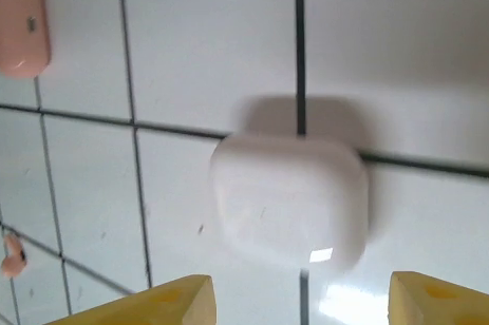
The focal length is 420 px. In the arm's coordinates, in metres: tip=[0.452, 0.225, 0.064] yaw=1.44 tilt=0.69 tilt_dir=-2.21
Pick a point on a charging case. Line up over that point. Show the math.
Charging case: at (290, 195)
Spot straight below the gripper: (391, 230)
Gap right in the image ≈ -0.025 m
Gap up in the image ≈ 0.013 m
Image right, in the arm's axes = (cos(yaw), sin(yaw)) = (cos(1.44), sin(1.44)) = (0.130, 0.991)
Image up, in the arm's axes = (-sin(yaw), cos(yaw)) = (-0.991, 0.130)
Move = gap right × image right + gap up × image up = -0.025 × (0.130, 0.991) + 0.013 × (-0.991, 0.130) = (-0.016, -0.023) m
Target = tip + move = (0.452, 0.225) + (-0.016, -0.023) = (0.436, 0.202) m
Length of the move = √((-0.016)² + (-0.023)²) = 0.028 m
Lined up before moving (within 0.02 m)? 0.028 ≥ 0.02, so no
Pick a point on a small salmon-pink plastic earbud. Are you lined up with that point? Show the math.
Small salmon-pink plastic earbud: at (14, 263)
Spot straight below the gripper: (391, 230)
Gap right in the image ≈ -0.303 m
Gap up in the image ≈ -0.087 m
Image right, in the arm's axes = (cos(yaw), sin(yaw)) = (cos(1.44), sin(1.44)) = (0.130, 0.991)
Image up, in the arm's axes = (-sin(yaw), cos(yaw)) = (-0.991, 0.130)
Move = gap right × image right + gap up × image up = -0.303 × (0.130, 0.991) + (-0.087) × (-0.991, 0.130) = (0.047, -0.312) m
Target = tip + move = (0.452, 0.225) + (0.047, -0.312) = (0.499, -0.087) m
Length of the move = √(0.047² + (-0.312)²) = 0.316 m
Lined up (within 0.02 m)? 0.316 ≥ 0.02, so no
